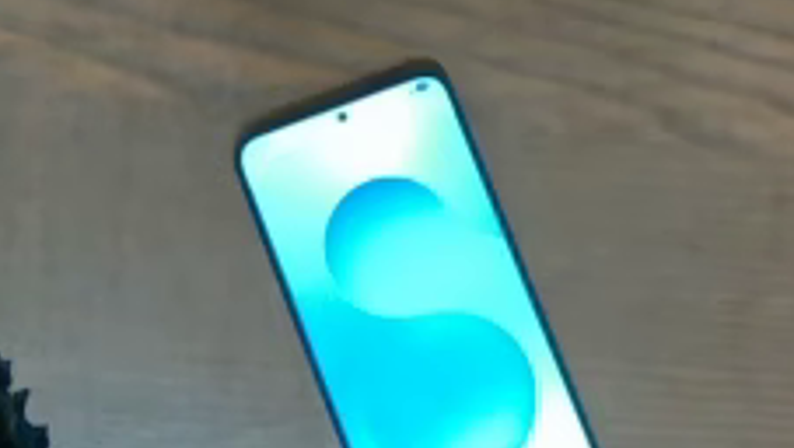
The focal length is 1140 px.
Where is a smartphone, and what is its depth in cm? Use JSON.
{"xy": [442, 376], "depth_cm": 36.5}
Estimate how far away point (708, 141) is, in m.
0.41
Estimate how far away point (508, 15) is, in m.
0.40
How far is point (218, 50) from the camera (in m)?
0.38
